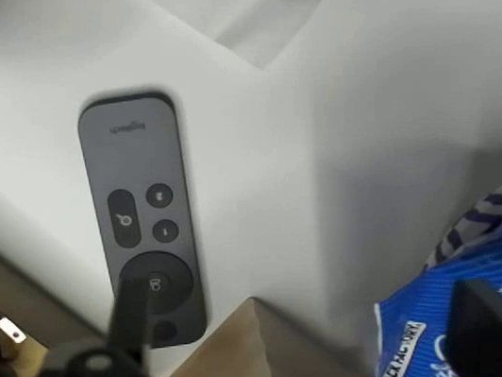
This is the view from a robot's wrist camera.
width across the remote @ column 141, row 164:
4.6 cm
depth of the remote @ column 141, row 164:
32.8 cm
